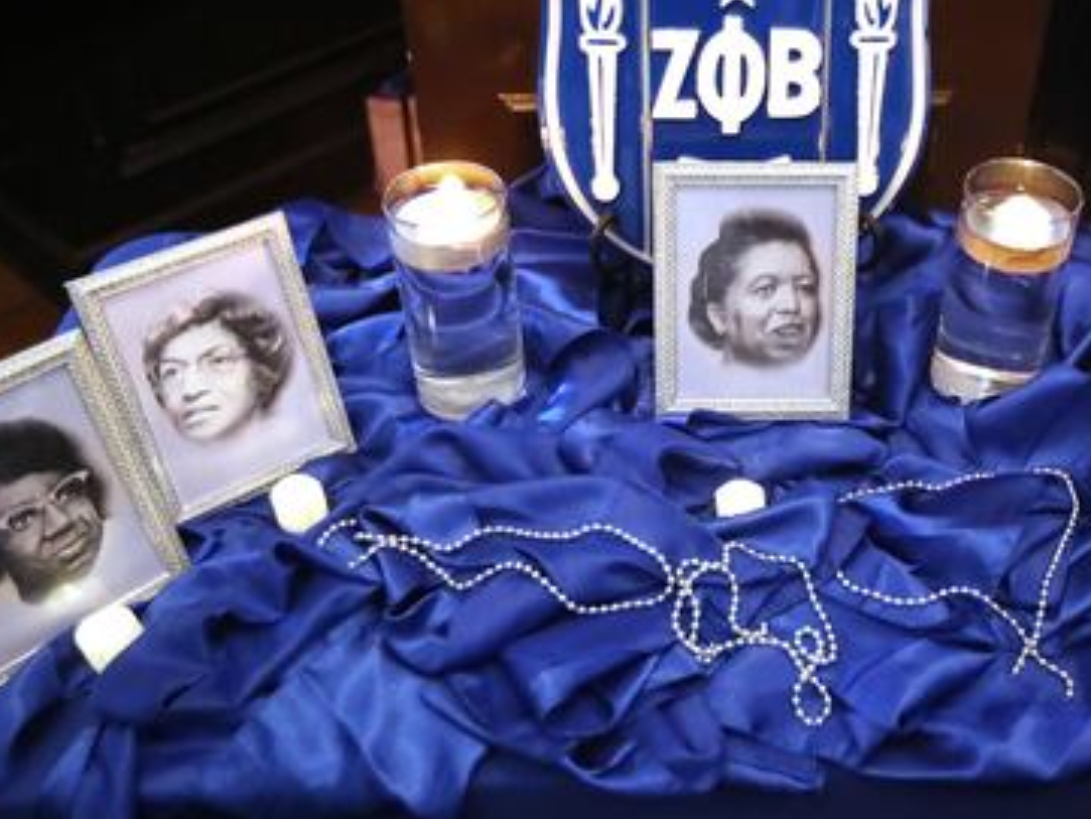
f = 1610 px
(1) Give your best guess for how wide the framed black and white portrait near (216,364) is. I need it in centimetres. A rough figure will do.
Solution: 17
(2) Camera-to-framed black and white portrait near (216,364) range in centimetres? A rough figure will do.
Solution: 128
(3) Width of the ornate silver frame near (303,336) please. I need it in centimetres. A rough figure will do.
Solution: 17
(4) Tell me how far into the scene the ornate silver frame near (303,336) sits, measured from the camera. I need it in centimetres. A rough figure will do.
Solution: 132
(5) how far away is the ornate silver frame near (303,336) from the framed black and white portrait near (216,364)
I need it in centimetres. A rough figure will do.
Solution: 7
